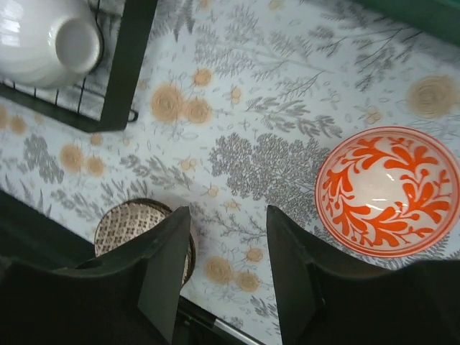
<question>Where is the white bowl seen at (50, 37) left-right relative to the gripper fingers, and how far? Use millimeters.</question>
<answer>Left 165mm</answer>
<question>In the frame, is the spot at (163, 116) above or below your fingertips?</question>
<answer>Above</answer>
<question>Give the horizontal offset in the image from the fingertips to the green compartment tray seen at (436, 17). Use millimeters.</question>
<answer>Right 159mm</answer>
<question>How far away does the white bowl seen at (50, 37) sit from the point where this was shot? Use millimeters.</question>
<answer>About 257mm</answer>
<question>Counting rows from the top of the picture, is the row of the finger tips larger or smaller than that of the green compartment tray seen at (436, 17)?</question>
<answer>Larger</answer>
